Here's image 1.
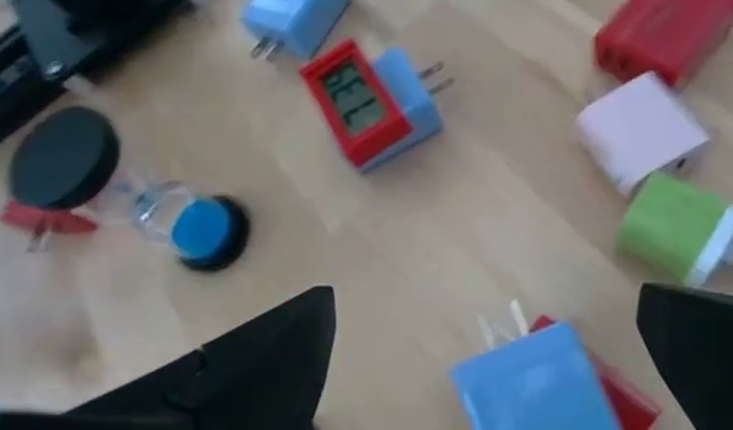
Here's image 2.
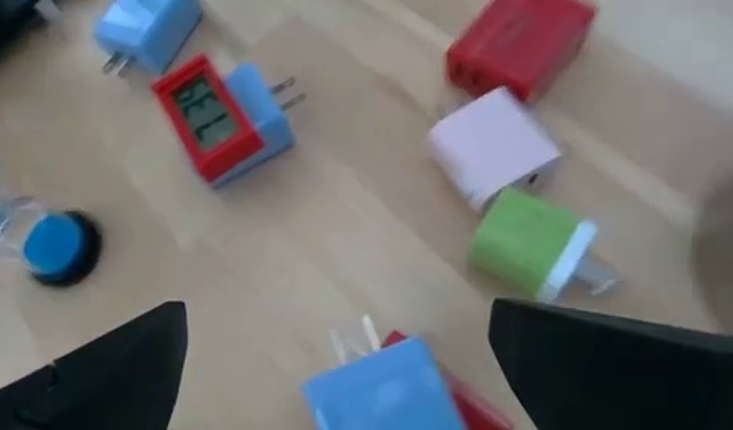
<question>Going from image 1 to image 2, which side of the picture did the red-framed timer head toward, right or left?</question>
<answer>left</answer>
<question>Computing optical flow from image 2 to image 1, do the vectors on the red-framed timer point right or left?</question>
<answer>right</answer>
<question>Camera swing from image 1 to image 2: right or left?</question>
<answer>right</answer>
